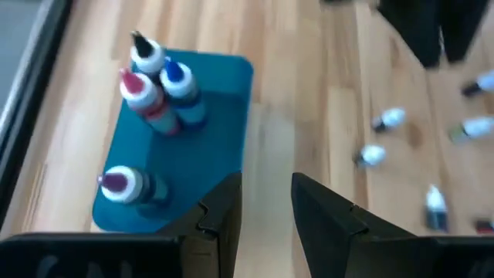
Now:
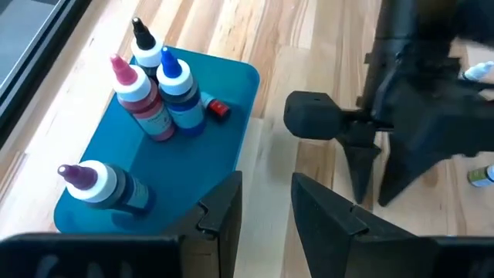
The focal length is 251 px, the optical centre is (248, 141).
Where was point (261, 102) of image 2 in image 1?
[256, 87]
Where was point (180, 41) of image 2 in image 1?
[170, 38]
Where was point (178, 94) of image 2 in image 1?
[183, 96]
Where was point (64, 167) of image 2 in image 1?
[100, 177]
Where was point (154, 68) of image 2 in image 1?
[156, 73]
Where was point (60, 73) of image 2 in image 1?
[61, 84]
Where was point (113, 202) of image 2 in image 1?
[143, 199]
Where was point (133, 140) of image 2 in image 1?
[143, 139]
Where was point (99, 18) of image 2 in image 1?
[86, 24]
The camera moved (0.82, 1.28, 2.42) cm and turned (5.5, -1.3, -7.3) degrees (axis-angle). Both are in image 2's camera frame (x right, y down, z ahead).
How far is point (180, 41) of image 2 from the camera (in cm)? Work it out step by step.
In image 1: (170, 38)
Lens distortion: small
With the camera's turn undone = (170, 38) rotated by (-5.5, 1.3, 7.3) degrees = (190, 57)
Disparity in y = 57 - 41 = 16 px
Pixels from centre = 57 - 141 = -84 px
Depth = (focal length * move down - pixels from centre * move ahead) / disparity = (251 * 1.28 - (-84) * 2.42) / 16 = (321.28 - (-203.28)) / 16 = 524.56 / 16 = 32.8 cm
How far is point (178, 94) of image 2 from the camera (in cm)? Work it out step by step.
In image 1: (183, 96)
Lens distortion: small
With the camera's turn undone = (183, 96) rotated by (-5.5, 1.3, 7.3) degrees = (194, 113)
Disparity in y = 113 - 94 = 19 px
Pixels from centre = 113 - 141 = -28 px
Depth = (focal length * move down - pixels from centre * move ahead) / disparity = (251 * 1.28 - (-28) * 2.42) / 19 = (321.28 - (-67.76)) / 19 = 389.04 / 19 = 20.5 cm
